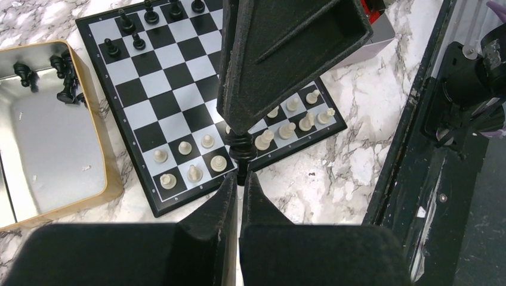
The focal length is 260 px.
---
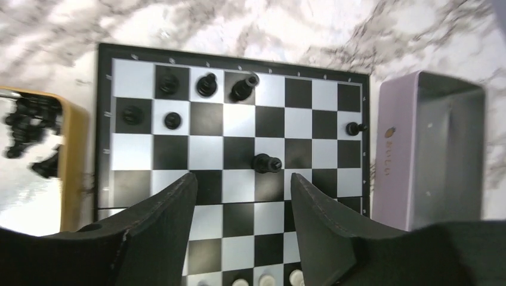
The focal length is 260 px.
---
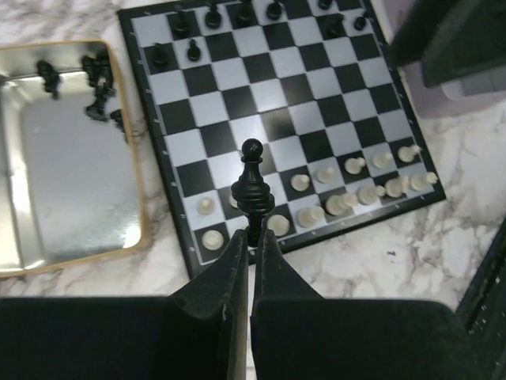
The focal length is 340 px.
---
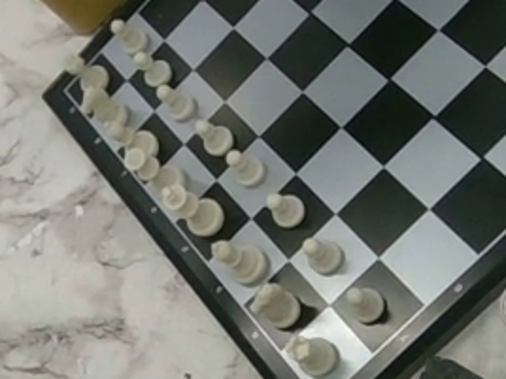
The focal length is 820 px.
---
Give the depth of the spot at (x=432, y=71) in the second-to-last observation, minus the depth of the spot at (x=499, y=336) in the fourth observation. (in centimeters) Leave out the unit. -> -21.2
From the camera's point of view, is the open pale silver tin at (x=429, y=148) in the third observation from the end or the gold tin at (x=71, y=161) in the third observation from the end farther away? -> open pale silver tin
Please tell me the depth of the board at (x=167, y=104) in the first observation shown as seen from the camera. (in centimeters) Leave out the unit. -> 33.2
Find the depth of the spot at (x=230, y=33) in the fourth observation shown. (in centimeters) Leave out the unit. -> 46.2
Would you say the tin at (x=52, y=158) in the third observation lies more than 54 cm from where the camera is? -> No
